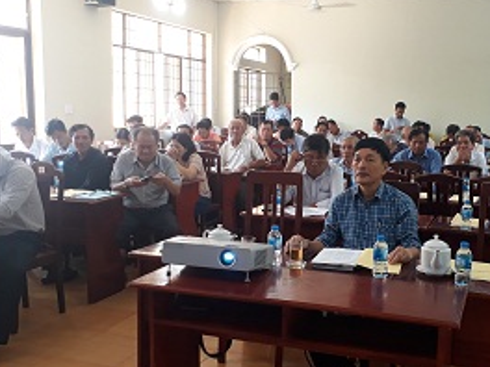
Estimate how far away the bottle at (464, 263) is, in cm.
228.5
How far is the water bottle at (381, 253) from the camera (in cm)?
236.0
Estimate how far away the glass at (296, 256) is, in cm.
248.4
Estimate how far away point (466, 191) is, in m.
4.550
